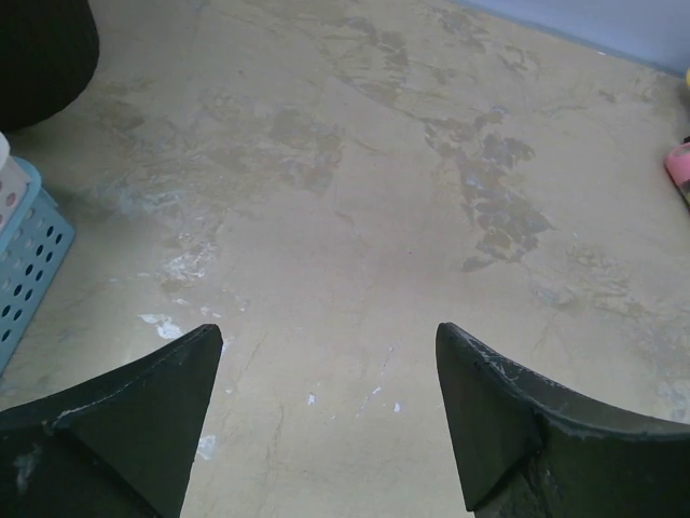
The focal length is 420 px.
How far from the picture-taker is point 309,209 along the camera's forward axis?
382mm

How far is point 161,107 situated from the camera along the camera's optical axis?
0.38m

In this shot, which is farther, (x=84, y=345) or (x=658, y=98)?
(x=658, y=98)

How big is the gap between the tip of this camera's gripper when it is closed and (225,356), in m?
0.21

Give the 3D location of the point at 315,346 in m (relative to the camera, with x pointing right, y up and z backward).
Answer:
(-0.029, -0.069, -0.346)

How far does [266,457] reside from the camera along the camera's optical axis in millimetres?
314

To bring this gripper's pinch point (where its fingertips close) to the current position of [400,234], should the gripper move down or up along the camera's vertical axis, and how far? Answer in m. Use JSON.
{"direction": "up", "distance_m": 0.051}

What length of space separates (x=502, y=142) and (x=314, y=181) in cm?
21.5

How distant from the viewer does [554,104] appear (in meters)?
0.48

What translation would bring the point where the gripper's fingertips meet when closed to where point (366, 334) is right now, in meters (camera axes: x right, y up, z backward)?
(0.021, -0.036, -0.210)

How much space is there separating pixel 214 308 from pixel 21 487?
288 mm

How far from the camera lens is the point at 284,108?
1.341 ft

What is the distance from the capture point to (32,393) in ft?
0.97

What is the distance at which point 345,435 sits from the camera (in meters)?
0.33

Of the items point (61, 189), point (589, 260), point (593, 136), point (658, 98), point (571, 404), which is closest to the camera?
point (571, 404)

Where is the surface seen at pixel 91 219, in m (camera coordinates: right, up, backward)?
(-0.212, 0.035, -0.340)

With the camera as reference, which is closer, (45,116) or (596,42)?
(45,116)

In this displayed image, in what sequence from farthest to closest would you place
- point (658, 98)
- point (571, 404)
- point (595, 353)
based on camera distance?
point (658, 98) → point (595, 353) → point (571, 404)

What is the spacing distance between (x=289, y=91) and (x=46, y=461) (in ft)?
1.33

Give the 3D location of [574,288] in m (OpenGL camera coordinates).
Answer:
(0.223, -0.026, -0.414)

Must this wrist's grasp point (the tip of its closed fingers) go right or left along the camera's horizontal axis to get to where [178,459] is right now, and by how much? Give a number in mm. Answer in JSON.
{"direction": "left", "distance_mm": 38}

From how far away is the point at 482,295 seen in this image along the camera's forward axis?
0.39 meters

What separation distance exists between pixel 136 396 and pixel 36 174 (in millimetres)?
245

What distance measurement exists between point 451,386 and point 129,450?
8.7 cm

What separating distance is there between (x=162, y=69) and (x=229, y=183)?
0.14 meters

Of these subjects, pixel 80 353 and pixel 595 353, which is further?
pixel 595 353

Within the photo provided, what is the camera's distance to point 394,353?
358 mm
